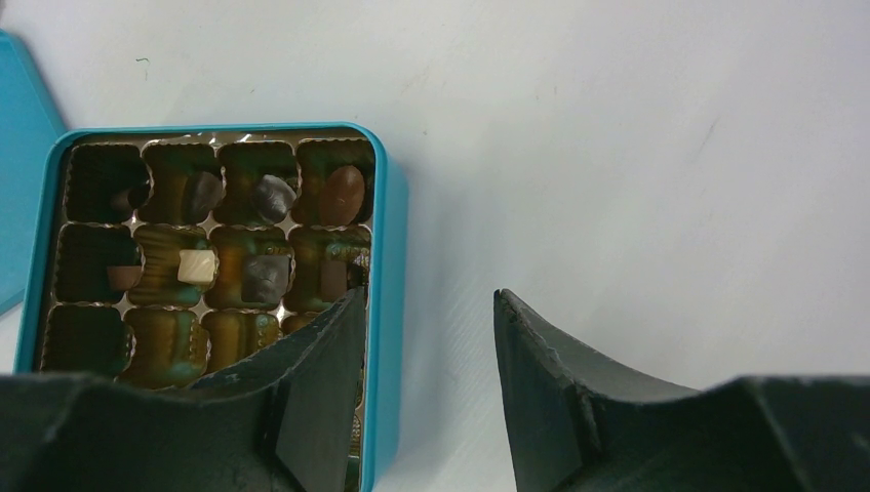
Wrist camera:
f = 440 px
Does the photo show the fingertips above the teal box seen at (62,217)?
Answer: No.
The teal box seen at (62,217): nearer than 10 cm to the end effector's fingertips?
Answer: No.
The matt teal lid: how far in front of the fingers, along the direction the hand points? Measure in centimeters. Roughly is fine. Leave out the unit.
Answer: 17
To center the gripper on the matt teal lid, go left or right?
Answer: left
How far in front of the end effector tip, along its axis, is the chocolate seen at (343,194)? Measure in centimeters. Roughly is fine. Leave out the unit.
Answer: 9
